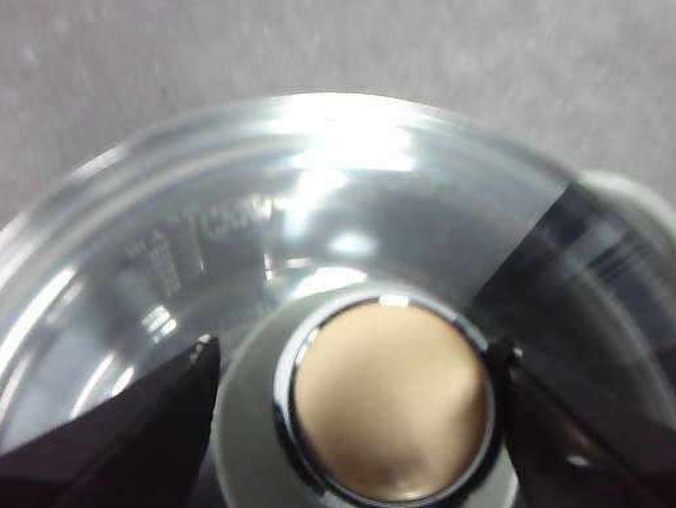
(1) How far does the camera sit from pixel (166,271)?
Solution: Around 8.5in.
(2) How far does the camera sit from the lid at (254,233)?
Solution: Around 8.9in.
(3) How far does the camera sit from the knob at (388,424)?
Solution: Around 4.6in.
